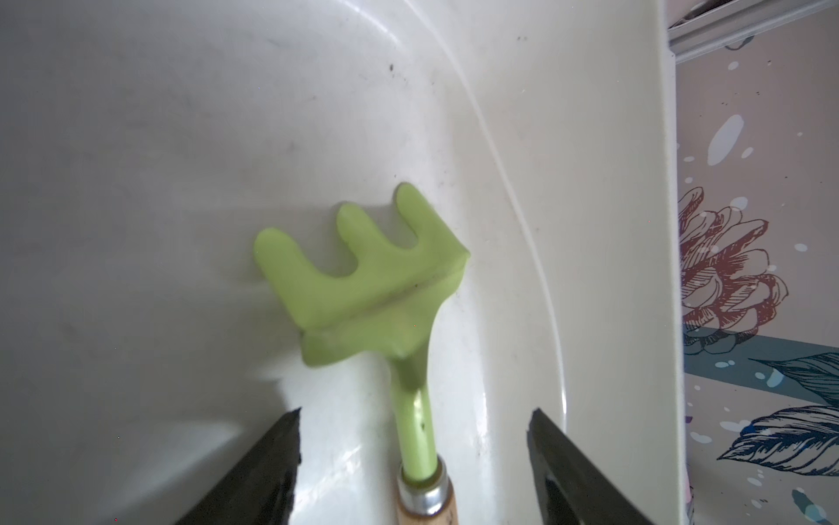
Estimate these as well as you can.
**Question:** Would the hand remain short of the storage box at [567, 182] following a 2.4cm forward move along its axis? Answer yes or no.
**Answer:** Yes.

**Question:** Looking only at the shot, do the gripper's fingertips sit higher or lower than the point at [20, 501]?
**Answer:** Higher.

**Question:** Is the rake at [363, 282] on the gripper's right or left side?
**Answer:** Left.

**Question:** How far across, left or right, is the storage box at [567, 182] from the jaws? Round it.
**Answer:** 6cm right.

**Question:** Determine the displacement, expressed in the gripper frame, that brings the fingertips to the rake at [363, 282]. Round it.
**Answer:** 2cm left, 4cm up and 1cm forward.

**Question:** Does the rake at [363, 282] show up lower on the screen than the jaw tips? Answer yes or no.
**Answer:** No.

